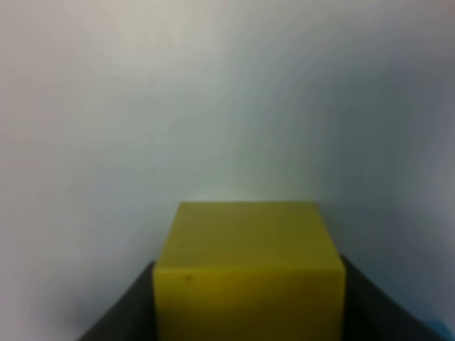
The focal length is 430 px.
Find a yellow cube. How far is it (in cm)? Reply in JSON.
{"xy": [247, 271], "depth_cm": 9.3}
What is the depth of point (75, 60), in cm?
12.3
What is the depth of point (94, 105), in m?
0.13
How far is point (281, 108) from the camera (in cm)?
12.7
